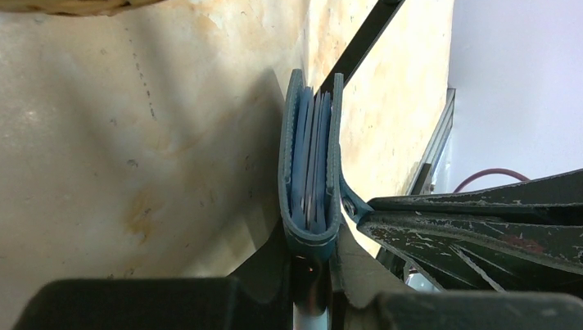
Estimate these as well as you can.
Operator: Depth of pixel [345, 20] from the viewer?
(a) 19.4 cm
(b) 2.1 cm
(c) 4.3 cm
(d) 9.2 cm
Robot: a
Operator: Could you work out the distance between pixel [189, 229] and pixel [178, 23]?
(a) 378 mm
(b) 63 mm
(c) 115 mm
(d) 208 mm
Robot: b
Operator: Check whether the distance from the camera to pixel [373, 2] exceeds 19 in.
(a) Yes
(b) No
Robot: b
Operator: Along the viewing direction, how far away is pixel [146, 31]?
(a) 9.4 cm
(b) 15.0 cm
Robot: a
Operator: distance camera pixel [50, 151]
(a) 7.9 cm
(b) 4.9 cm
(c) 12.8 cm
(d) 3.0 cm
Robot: a
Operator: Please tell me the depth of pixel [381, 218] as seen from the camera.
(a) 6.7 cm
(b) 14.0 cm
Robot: b
